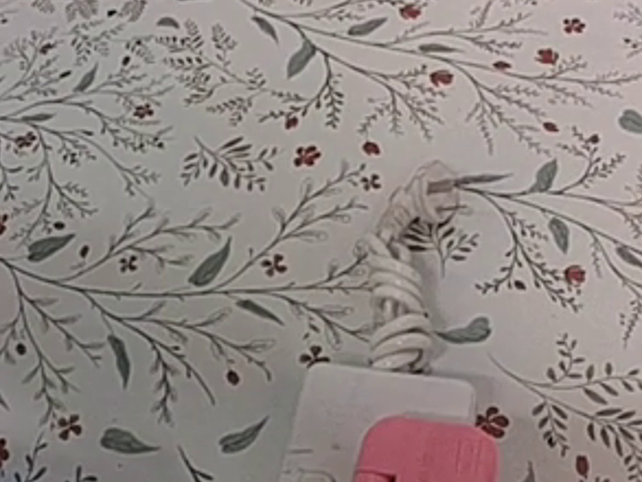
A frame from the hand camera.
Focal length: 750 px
What is the true 3D distance from the white power strip at column 321, row 439 to the spot at pixel column 386, row 171? No need to be exact. -> Approx. 18 cm.
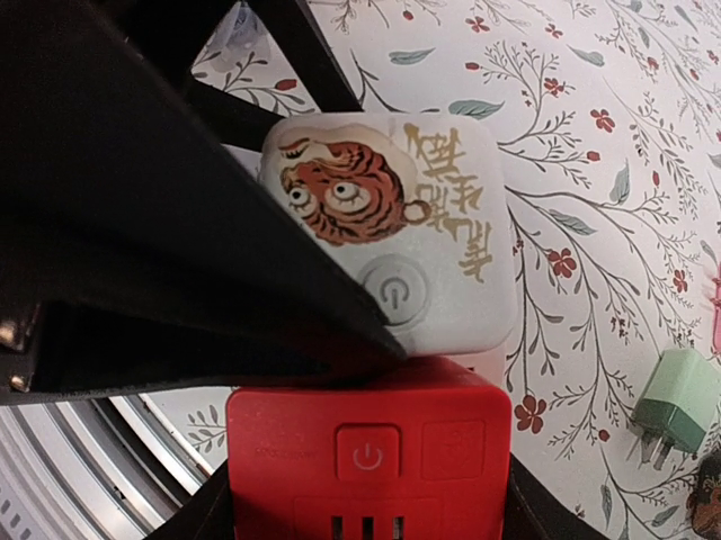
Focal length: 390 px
What is the true 3D distance from the red cube at column 366, row 449 to the spot at pixel column 471, row 50? No need to be exact. -> Approx. 21 cm.
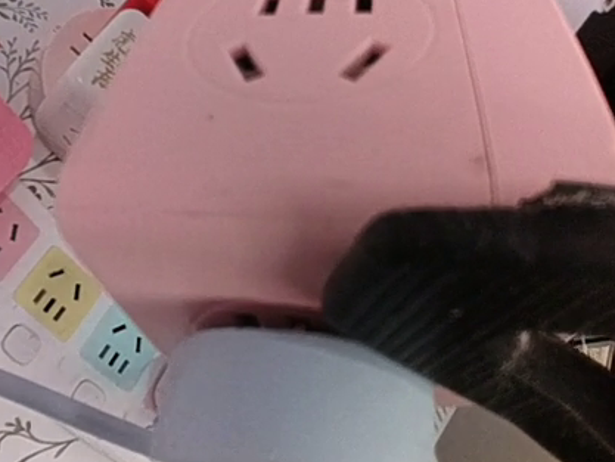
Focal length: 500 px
What is the true 3D distance from the light blue plug at column 297, row 416 to the spot at pixel column 331, row 235? No need to be exact. -> Approx. 2 cm.
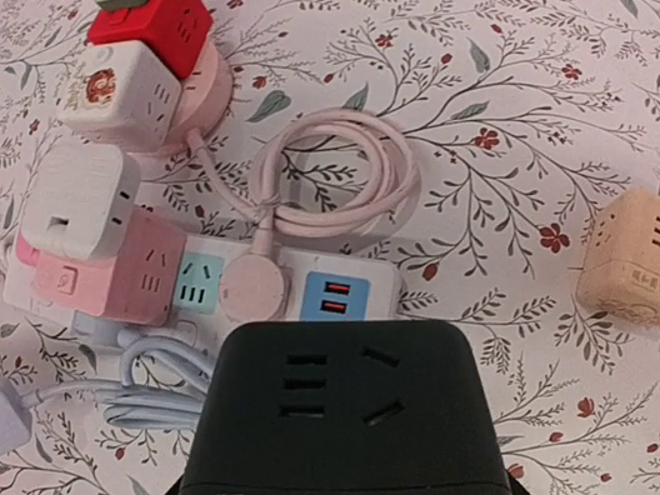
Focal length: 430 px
What is the true 3D distance from the round pink plug at column 258, row 289 to the spot at pixel column 458, row 393? No need to be exact. -> Approx. 16 cm.
